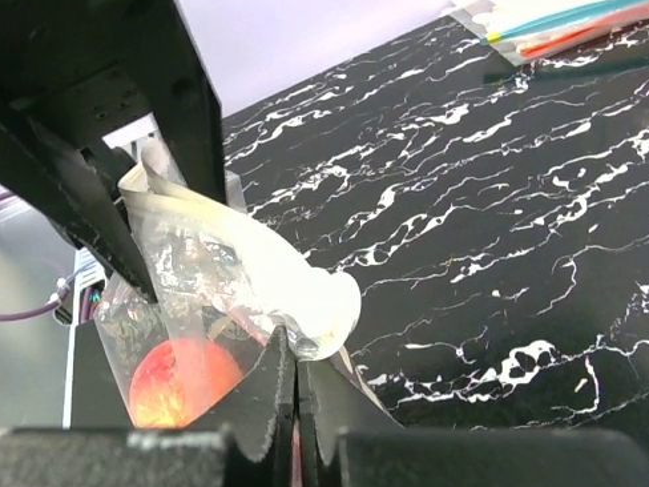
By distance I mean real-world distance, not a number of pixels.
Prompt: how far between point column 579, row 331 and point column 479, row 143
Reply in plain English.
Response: My estimate is 240 mm.

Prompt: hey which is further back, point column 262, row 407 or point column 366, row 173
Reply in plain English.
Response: Point column 366, row 173 is deeper.

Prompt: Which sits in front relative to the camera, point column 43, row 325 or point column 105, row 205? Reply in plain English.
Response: Point column 105, row 205 is closest.

